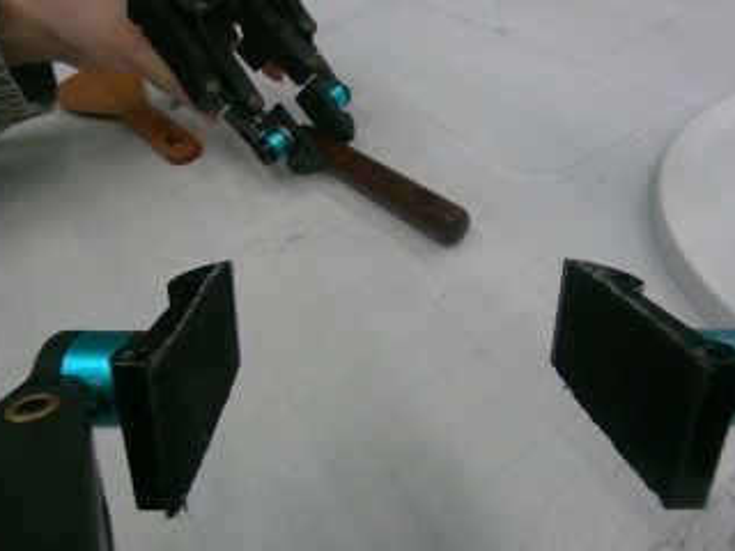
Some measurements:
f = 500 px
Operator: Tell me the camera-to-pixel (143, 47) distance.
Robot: 268 mm.
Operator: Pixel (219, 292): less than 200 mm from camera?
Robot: Yes.
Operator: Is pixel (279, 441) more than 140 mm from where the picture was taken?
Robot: Yes.
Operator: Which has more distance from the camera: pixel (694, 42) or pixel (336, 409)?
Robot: Pixel (694, 42).
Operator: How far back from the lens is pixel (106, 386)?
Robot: 72 mm.
